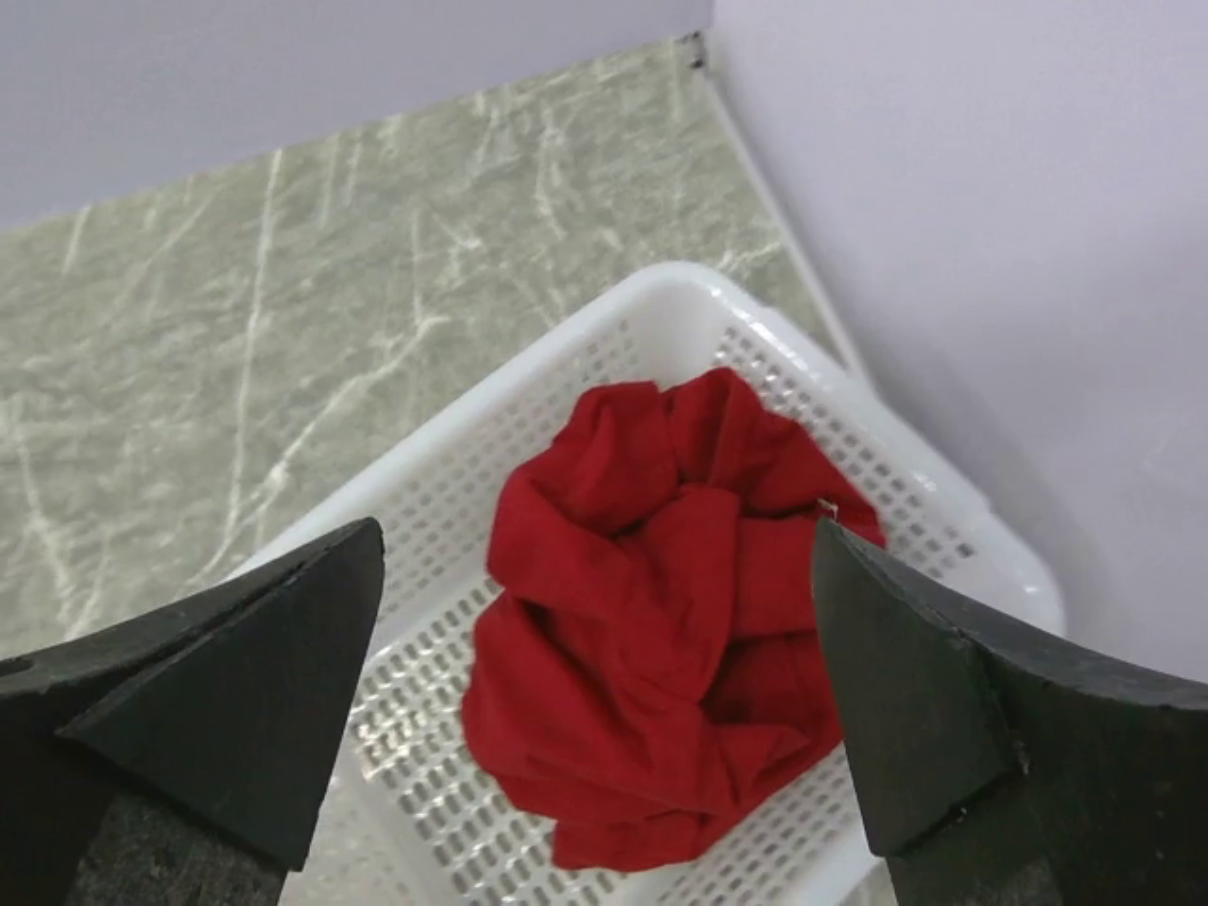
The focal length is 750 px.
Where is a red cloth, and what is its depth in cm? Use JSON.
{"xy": [648, 697], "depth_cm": 30.6}
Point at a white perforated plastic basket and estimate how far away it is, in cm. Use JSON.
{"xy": [418, 829], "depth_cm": 39.0}
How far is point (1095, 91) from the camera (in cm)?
27.0
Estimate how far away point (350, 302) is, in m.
0.516
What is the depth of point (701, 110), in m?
0.569
